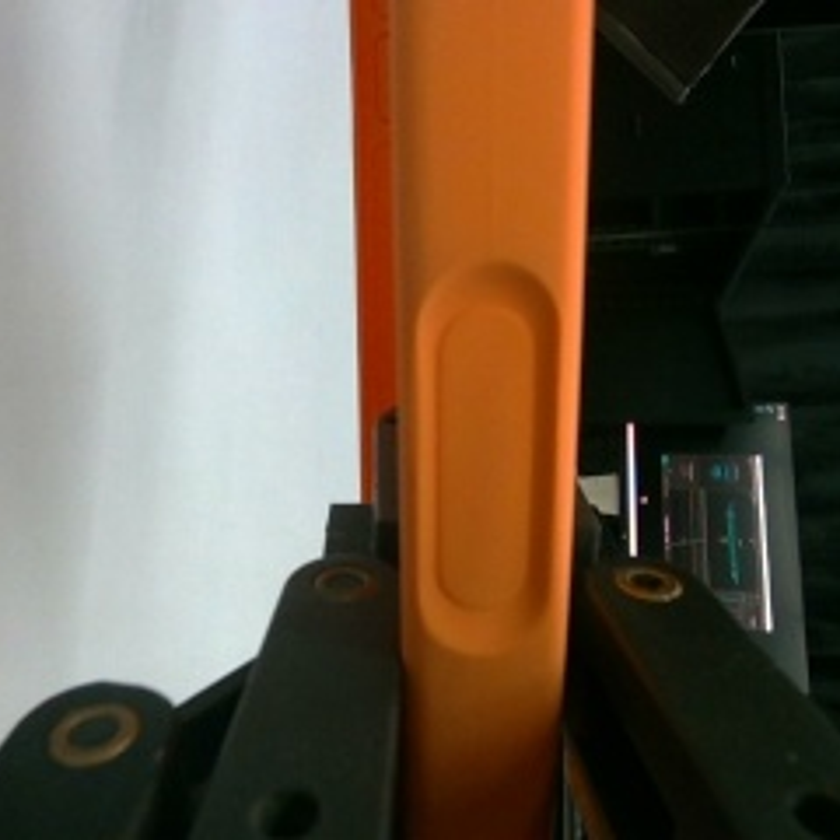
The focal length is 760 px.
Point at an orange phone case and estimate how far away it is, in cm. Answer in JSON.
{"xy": [491, 61], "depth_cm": 4.7}
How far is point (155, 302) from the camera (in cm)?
21.3
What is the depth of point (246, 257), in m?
0.272
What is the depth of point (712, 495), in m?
1.636
